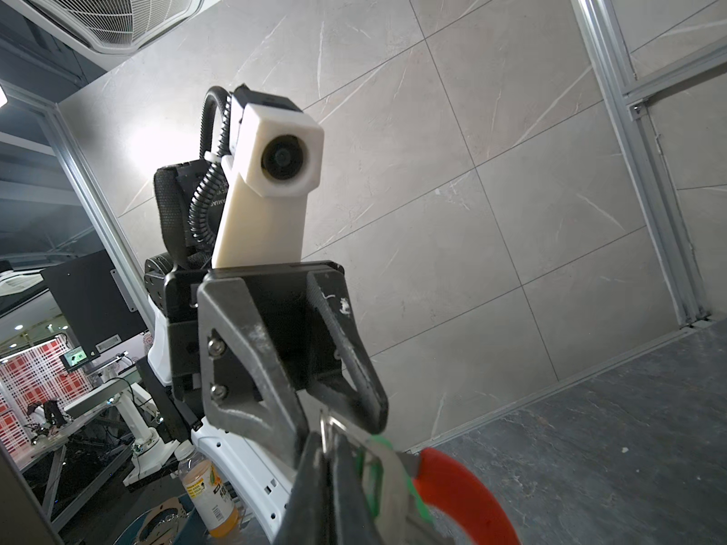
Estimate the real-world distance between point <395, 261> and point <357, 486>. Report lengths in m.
0.605 m.
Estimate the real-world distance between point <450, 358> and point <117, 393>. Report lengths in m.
0.908 m.
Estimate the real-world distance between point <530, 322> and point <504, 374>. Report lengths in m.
0.121 m.
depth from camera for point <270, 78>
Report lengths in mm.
604 mm.
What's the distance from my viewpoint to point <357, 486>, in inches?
2.7 in.
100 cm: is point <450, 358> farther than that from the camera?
No.
